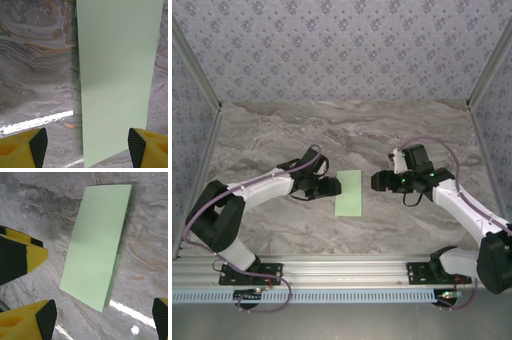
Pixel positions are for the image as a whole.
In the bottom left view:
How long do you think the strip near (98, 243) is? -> approx. 8 inches
